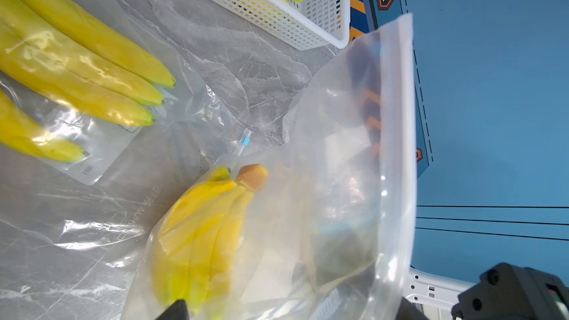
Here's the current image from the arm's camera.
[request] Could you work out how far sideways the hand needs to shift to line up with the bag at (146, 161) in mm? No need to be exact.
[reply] 198 millimetres left
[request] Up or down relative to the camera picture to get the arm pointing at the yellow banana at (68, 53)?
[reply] Up
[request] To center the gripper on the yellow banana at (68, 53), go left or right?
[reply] Left
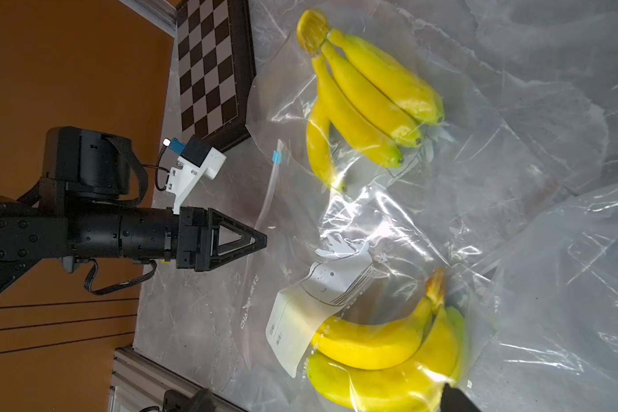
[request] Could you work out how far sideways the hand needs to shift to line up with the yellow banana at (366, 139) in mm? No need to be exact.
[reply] 41 millimetres right
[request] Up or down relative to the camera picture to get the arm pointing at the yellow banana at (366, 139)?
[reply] Up
